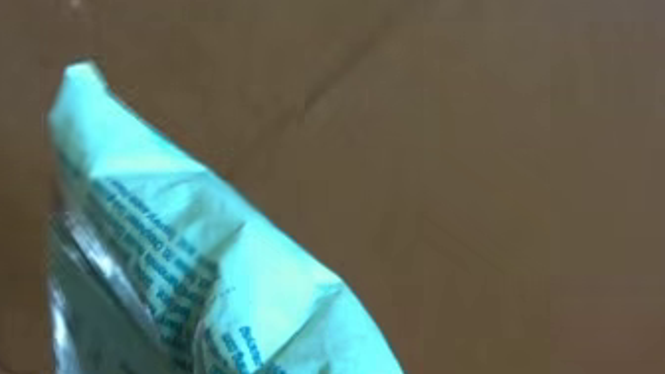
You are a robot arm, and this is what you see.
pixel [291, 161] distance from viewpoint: 29.8 centimetres.
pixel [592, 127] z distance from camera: 28.5 centimetres.
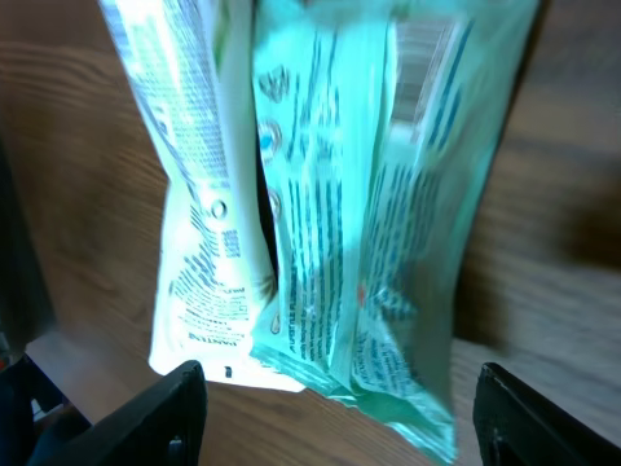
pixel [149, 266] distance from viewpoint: 26.7 centimetres.
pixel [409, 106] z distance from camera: 9.2 centimetres.
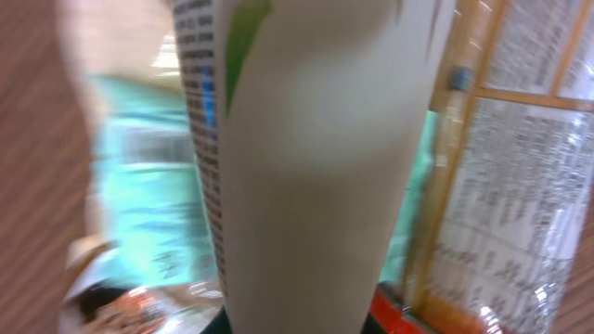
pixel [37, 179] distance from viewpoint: 16.5 centimetres.
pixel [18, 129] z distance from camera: 15.8 centimetres.
